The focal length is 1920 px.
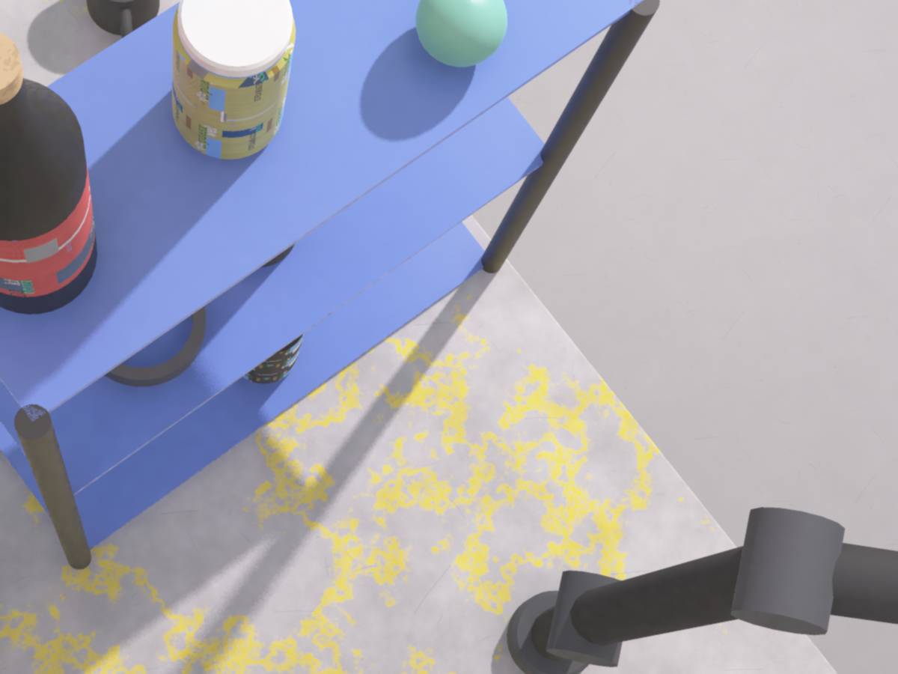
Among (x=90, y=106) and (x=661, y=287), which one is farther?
(x=661, y=287)

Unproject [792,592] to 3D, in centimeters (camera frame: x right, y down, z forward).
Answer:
(20.8, 15.5, 116.1)

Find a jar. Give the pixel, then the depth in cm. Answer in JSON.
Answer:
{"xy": [230, 73], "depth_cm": 103.6}

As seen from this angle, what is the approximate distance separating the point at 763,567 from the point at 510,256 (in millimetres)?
1330

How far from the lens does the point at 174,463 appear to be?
5.664 feet

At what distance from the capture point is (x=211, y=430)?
68.44 inches

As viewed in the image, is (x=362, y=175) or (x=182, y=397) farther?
(x=182, y=397)

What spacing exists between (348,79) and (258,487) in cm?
63.0

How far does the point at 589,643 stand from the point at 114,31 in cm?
74.1

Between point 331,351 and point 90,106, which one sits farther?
point 331,351

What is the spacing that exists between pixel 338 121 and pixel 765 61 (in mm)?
1509

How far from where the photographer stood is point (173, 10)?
1189 millimetres

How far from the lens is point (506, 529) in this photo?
1.762 metres

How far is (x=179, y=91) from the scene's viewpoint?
1102 millimetres

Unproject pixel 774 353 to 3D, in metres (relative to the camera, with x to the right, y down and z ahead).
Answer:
(0.423, 0.021, 2.493)

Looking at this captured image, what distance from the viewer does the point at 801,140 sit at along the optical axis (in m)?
2.571

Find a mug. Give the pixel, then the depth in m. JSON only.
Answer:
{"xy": [122, 14], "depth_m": 1.756}

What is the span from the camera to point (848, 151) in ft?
8.454

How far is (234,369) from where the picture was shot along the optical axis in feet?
4.748
